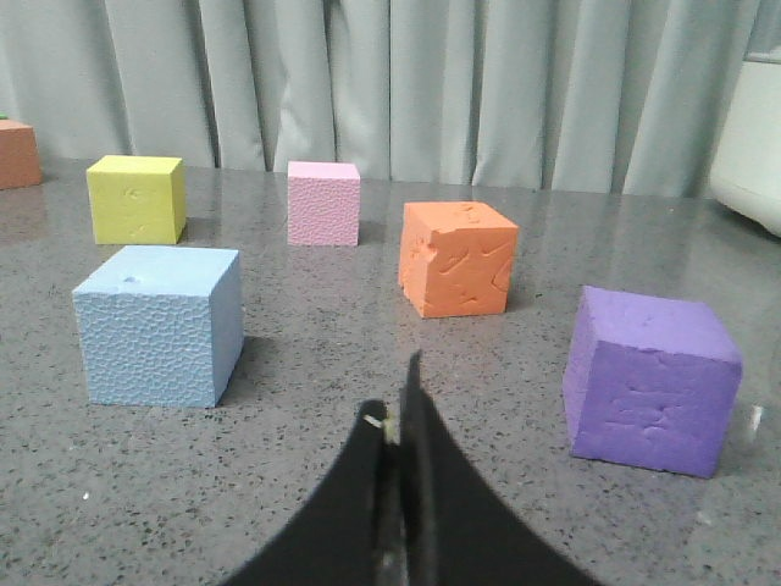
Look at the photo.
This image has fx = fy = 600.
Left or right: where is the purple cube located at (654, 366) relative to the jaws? right
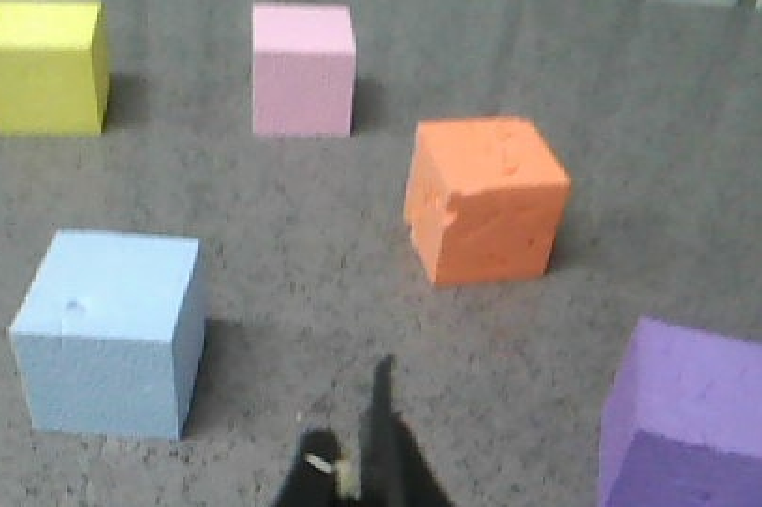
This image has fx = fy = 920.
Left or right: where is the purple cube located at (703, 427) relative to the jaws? right
